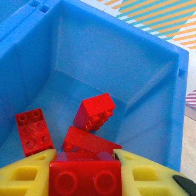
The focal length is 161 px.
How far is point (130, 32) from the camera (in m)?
0.160
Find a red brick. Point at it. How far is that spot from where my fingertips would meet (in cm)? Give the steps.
Where the fingertips would meet: pixel (84, 159), depth ~ 9.3 cm
Red brick: pixel (84, 177), depth ~ 6.9 cm
Forward = object depth - fingertip depth = 6.9 - 9.3 = -2.4 cm
Right of the fingertips ~ 0.0 cm
Down from the fingertips ~ -0.1 cm
Total distance = sqrt(forward**2 + right**2 + down**2) = sqrt((-2.4)**2 + 0.0**2 + (-0.1)**2) = 2.4 cm
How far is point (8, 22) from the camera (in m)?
0.132
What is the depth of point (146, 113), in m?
0.176
